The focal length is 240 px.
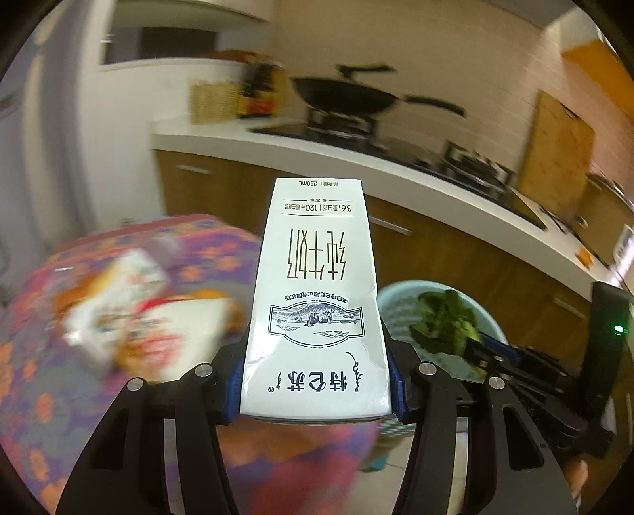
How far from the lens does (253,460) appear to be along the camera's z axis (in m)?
0.135

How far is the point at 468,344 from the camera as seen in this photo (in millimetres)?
169

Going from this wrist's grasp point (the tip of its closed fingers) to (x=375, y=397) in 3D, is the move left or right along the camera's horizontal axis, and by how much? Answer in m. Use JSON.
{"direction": "right", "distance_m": 0.021}

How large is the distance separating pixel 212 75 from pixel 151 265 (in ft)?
2.730

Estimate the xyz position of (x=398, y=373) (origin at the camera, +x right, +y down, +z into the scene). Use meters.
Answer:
(0.029, 0.039, 0.077)

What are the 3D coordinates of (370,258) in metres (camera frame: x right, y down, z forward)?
(0.025, -0.002, 0.111)

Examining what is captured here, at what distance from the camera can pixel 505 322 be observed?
0.411 metres

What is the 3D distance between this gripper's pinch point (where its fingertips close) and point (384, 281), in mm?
403

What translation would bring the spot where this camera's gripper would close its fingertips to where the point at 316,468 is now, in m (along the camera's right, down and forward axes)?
(0.000, 0.122, 0.006)

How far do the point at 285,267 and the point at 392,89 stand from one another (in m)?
0.953

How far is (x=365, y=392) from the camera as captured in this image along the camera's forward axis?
0.076m

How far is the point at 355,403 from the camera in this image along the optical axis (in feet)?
0.242

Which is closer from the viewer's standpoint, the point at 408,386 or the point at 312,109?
the point at 408,386

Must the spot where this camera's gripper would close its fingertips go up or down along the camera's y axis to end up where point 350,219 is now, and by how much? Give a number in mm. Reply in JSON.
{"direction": "up", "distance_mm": 57}

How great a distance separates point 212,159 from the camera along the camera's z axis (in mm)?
523

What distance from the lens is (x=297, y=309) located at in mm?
96

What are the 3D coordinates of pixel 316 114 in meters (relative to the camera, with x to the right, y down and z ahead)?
(-0.001, -0.465, 0.664)

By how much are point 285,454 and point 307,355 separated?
0.130m

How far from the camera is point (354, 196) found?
0.444 feet

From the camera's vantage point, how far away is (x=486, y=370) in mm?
149

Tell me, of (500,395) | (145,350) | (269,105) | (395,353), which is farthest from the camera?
(269,105)

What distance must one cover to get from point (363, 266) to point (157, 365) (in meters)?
0.152

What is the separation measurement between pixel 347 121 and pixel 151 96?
2.010 ft

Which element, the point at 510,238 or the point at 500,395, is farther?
the point at 510,238

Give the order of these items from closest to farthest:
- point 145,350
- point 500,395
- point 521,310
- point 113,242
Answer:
point 500,395 → point 145,350 → point 113,242 → point 521,310

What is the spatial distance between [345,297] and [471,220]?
1.166 feet
